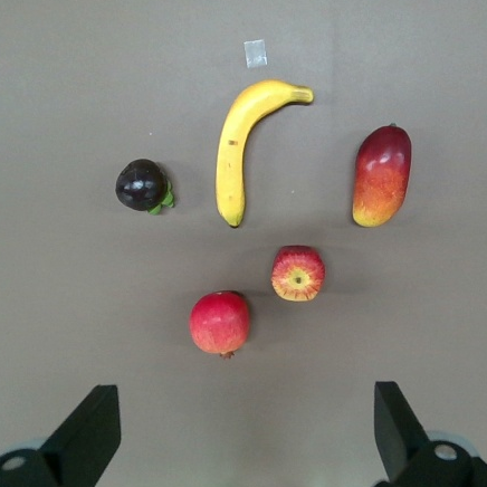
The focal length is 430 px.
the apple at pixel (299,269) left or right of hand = right
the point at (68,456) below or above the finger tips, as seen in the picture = below
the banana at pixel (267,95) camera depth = 50cm
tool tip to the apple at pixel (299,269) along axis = 35cm
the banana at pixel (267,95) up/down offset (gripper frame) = 19cm up
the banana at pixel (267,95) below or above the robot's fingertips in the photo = above
